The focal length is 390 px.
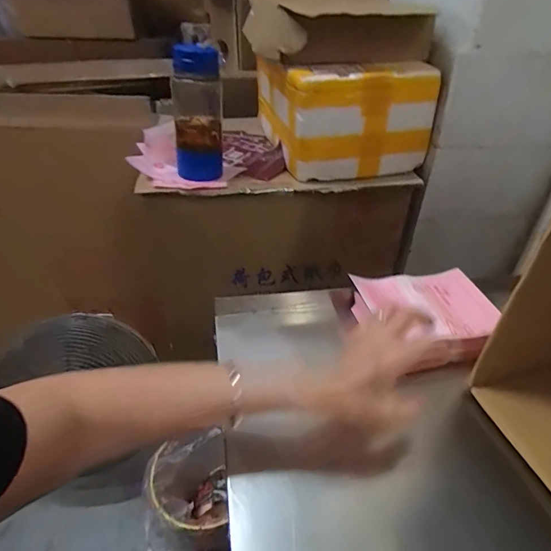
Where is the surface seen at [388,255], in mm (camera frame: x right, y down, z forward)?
(240, -43, 819)

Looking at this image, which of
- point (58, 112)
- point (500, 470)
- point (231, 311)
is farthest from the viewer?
point (58, 112)

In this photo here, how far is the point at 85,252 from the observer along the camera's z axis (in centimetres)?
113.0

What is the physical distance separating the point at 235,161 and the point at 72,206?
51.9 centimetres

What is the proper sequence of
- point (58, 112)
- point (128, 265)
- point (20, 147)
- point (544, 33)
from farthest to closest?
point (128, 265) → point (58, 112) → point (20, 147) → point (544, 33)

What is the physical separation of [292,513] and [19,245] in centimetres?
91.9

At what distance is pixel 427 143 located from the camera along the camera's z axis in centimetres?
69.5

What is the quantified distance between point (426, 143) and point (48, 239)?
953 mm

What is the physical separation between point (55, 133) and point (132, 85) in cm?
117.2

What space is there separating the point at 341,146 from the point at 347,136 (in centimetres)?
2.1

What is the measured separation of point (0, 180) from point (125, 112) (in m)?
0.338

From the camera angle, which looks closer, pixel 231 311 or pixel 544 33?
pixel 231 311

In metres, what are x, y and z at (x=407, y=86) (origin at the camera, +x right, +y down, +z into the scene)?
(0.218, -0.310, 0.626)

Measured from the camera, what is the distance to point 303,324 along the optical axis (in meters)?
0.586

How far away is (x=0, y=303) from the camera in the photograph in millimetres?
1104

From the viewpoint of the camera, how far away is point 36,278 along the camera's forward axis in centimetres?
112.7

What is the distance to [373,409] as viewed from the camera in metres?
0.348

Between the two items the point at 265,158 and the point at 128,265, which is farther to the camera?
the point at 128,265

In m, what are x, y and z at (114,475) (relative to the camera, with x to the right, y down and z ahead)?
(-0.396, 0.495, 1.024)

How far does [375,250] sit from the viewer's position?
81.0cm

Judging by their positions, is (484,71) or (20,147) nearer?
(484,71)

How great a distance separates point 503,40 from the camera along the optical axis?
596mm

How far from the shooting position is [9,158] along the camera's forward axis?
3.058 ft
